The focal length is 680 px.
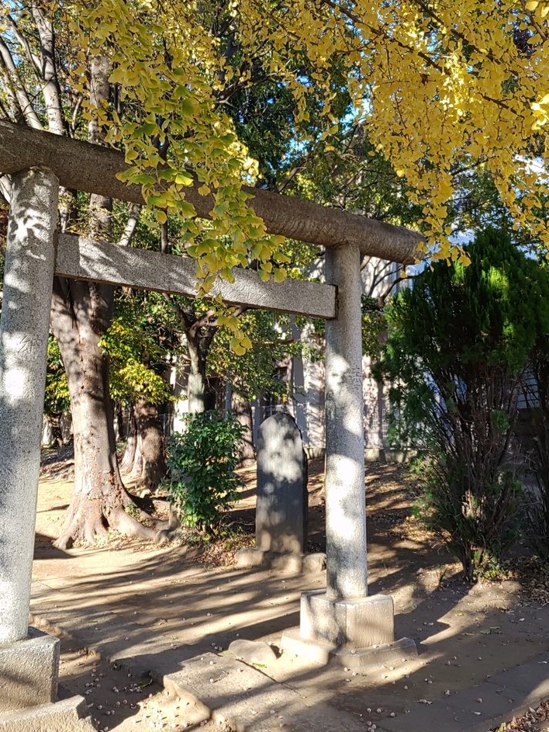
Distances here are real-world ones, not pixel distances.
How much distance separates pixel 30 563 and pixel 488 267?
616 cm

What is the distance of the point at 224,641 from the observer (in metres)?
6.44

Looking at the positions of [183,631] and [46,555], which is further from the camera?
[46,555]

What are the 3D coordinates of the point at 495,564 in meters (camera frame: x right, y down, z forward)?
(2.59, 2.31, 8.42)

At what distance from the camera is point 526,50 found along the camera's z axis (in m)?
8.61

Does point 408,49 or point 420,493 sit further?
point 420,493

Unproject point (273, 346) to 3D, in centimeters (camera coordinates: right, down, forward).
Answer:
(-3, -39, 1312)

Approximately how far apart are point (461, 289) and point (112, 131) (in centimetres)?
524

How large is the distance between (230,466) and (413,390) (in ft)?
10.7

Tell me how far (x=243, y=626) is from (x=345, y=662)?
1561 millimetres

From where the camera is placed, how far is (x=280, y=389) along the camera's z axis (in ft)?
43.8

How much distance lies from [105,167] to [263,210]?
1323mm

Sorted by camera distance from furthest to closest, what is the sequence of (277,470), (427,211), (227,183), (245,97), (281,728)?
(245,97)
(277,470)
(427,211)
(281,728)
(227,183)

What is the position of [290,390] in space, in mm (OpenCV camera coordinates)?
(444, 672, 20054)

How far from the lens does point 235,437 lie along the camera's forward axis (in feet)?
34.9

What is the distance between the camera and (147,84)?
2.87 meters

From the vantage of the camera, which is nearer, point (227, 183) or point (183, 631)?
point (227, 183)

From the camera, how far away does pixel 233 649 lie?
19.1ft

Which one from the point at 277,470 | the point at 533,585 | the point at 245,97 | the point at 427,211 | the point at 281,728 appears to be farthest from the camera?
the point at 245,97

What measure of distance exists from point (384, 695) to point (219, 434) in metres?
5.69

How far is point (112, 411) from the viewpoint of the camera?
38.1ft

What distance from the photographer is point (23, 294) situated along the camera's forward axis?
4.30m

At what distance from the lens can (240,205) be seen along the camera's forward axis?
294 centimetres
